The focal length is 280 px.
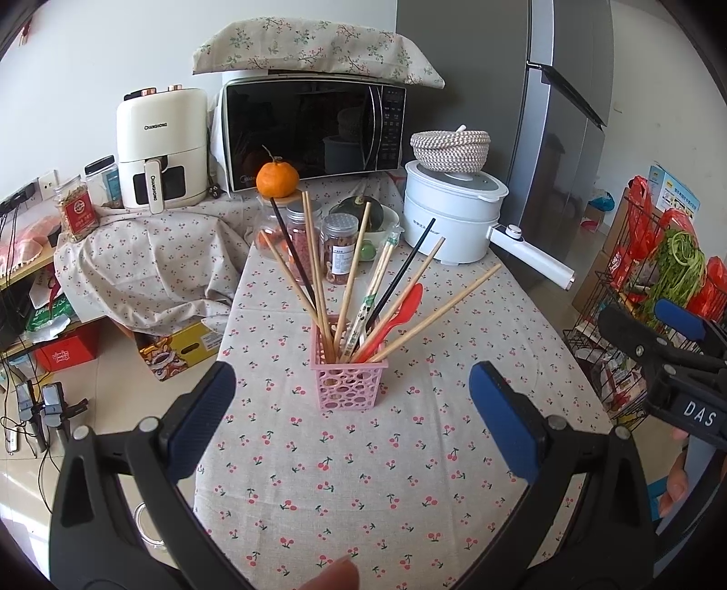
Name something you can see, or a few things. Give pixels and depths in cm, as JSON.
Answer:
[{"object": "black microwave", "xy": [314, 127], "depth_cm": 55.8}, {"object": "white air fryer", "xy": [159, 145], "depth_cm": 44.1}, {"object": "white electric pot", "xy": [455, 223], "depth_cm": 51.7}, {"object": "table", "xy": [318, 477], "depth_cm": 25.4}, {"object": "red spoon", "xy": [412, 301], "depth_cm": 26.8}, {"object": "pink basket", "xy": [349, 386], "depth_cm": 29.2}]

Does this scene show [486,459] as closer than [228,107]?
Yes

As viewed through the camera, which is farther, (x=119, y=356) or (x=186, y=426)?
(x=119, y=356)

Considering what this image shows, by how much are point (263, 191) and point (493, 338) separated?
1.627ft

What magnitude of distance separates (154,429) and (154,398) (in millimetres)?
764

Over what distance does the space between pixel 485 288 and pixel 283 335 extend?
40.9cm

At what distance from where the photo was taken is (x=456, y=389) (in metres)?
0.353

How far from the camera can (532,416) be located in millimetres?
69

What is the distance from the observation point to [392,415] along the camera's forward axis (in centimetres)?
32.3

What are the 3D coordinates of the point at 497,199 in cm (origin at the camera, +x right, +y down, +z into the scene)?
(28.0, -16.5, 46.4)

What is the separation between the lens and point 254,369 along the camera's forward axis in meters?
0.365

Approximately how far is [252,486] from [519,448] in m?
0.288

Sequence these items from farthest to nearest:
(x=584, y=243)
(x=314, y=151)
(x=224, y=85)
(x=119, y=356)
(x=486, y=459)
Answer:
(x=584, y=243) → (x=119, y=356) → (x=314, y=151) → (x=224, y=85) → (x=486, y=459)

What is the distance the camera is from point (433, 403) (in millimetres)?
336

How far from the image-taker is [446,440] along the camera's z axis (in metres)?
0.291

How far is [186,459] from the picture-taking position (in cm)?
6.3

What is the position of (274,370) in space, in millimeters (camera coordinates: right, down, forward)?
(-107, 118, 367)

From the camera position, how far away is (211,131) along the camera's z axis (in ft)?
1.802
